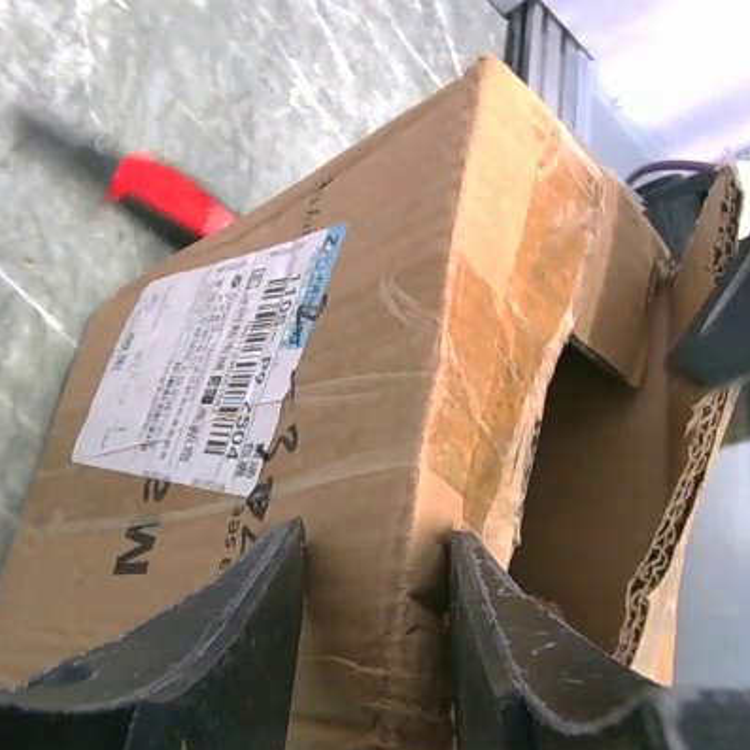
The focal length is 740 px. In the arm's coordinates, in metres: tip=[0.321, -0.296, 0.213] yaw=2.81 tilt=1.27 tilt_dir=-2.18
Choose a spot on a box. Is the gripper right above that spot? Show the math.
Box: pixel (344, 363)
Spot straight below the gripper: (374, 545)
Gap right in the picture ≈ -0.004 m
Gap up in the picture ≈ 0.041 m
Picture right, in the arm's axes = (cos(yaw), sin(yaw)) = (cos(2.81), sin(2.81)) = (-0.946, 0.326)
Picture up, in the arm's axes = (-sin(yaw), cos(yaw)) = (-0.326, -0.946)
Move = gap right × picture right + gap up × picture up = -0.004 × (-0.946, 0.326) + 0.041 × (-0.326, -0.946) = (-0.010, -0.040) m
Goal = tip + move = (0.321, -0.296) + (-0.010, -0.040) = (0.311, -0.336) m
Distance to move = √((-0.010)² + (-0.040)²) = 0.041 m
Lined up (within 0.02 m)? 0.041 ≥ 0.02, so no
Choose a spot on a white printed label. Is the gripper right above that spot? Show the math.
White printed label: pixel (199, 378)
Spot straight below the gripper: (374, 545)
Gap right in the picture ≈ -0.007 m
Gap up in the picture ≈ 0.056 m
Picture right, in the arm's axes = (cos(yaw), sin(yaw)) = (cos(2.81), sin(2.81)) = (-0.946, 0.326)
Picture up, in the arm's axes = (-sin(yaw), cos(yaw)) = (-0.326, -0.946)
Move = gap right × picture right + gap up × picture up = -0.007 × (-0.946, 0.326) + 0.056 × (-0.326, -0.946) = (-0.012, -0.055) m
Goal = tip + move = (0.321, -0.296) + (-0.012, -0.055) = (0.309, -0.351) m
Distance to move = √((-0.012)² + (-0.055)²) = 0.056 m
Lined up (within 0.02 m)? 0.056 ≥ 0.02, so no
